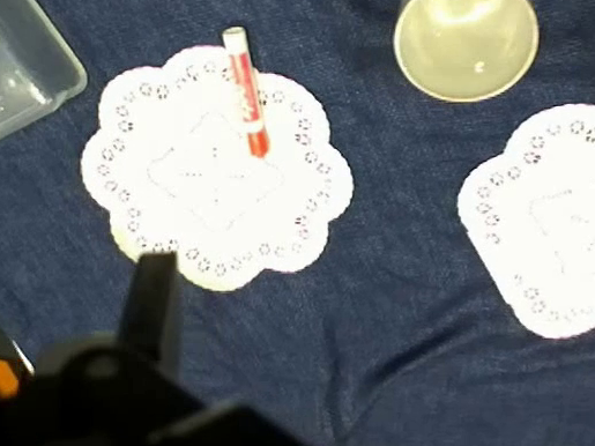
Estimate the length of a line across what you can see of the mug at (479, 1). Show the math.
Physical size ~ 8.0 cm
Endpoints: (400, 4), (530, 0)
Size in pixels = sqrt((530 - 400)**2 + (4 - 0)**2) = 130 px
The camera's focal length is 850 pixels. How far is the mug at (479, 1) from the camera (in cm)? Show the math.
Distance from the camera = focal length * physical size / size in pixels = 850 * 8.0 / 130 = 52.3 cm
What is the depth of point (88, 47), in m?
0.741
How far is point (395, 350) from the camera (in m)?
0.892
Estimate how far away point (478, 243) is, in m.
0.795
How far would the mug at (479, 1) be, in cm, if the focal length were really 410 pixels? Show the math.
Distance from the camera = focal length * physical size / size in pixels = 410 * 8.0 / 130 = 25.2 cm
